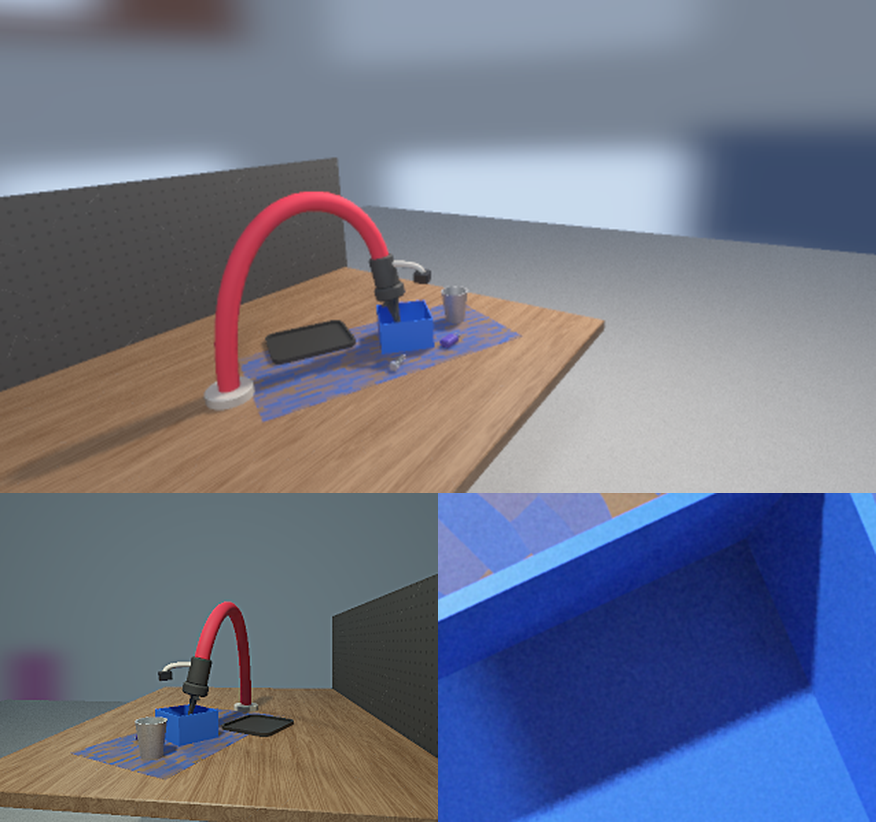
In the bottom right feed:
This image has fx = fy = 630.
### what depth is the bin seen at 637,783 at
A) 14.8 cm B) 66.8 cm C) 31.5 cm D) 141.9 cm
A)

### what depth is pixel 645,588 at
A) 25.0 cm B) 14.7 cm C) 8.7 cm D) 42.5 cm
B)

### what depth is pixel 834,815 at
A) 10.2 cm B) 14.9 cm
B)

### what depth is pixel 805,624 at
A) 19.0 cm B) 28.5 cm C) 12.7 cm
C)

### what depth is pixel 463,701 at
A) 14.8 cm B) 8.3 cm
A)

### What's the length of the vector from pixel 834,815 to the bin seen at 637,783?
A) 2.2 cm B) 1.1 cm C) 10.2 cm D) 4.8 cm
D)

